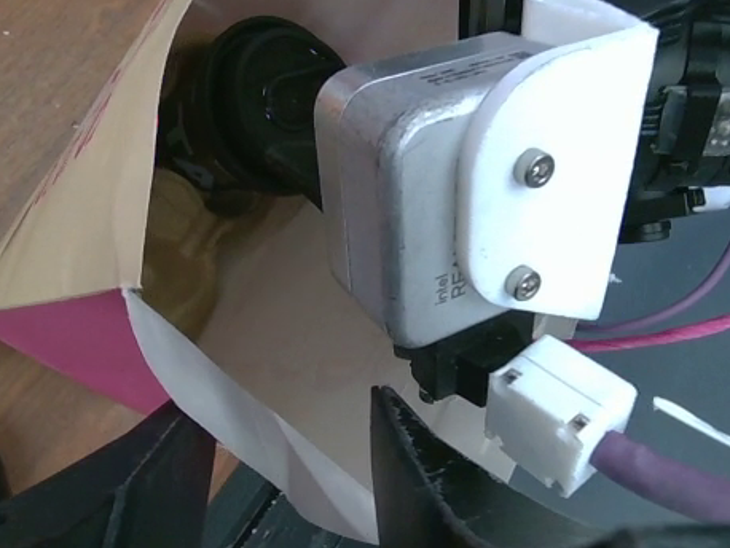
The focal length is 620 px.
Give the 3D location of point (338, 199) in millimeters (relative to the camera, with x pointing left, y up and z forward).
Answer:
(5, 13, 106)

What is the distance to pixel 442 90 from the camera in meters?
0.089

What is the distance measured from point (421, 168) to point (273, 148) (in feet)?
0.574

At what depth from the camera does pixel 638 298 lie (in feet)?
2.054

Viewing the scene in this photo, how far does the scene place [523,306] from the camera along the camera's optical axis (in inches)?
4.03

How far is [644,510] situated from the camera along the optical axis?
1.988ft

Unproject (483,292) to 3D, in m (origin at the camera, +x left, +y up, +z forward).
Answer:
(-0.018, -0.003, 0.097)

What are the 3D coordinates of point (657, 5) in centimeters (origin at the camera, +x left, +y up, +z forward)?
(-6.7, 6.2, 14.7)

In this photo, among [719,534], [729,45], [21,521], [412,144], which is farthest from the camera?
[729,45]

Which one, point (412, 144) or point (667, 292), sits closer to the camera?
point (412, 144)

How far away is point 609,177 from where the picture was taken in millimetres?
99

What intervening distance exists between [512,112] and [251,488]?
1.252 ft

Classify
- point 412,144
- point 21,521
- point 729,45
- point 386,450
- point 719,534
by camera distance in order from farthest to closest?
point 729,45 > point 386,450 > point 412,144 > point 21,521 > point 719,534

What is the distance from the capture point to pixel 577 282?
0.106m

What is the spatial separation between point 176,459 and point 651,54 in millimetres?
98

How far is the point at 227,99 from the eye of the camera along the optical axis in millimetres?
289

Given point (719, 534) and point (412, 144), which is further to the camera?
point (412, 144)

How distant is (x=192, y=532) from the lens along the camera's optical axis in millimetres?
117

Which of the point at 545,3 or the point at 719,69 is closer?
the point at 545,3

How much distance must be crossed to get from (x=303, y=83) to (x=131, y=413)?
0.225m

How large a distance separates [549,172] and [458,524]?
51 mm

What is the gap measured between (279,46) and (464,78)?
0.225 meters

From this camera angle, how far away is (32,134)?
0.352 meters
